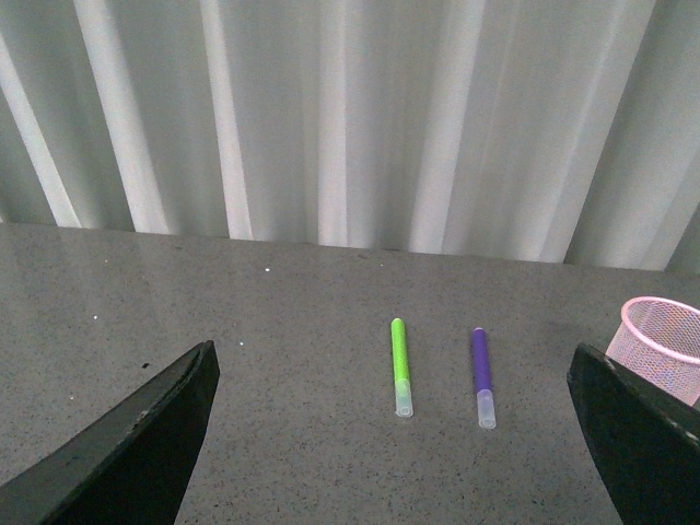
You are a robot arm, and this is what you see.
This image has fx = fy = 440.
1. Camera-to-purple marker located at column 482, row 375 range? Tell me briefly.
Somewhere near 0.454 m.
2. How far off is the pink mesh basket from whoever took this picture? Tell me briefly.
It's 0.436 m away.
